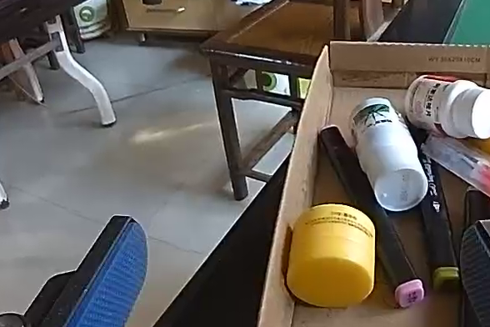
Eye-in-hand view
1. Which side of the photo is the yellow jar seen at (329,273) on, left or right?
right
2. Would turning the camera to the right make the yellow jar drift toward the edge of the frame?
no
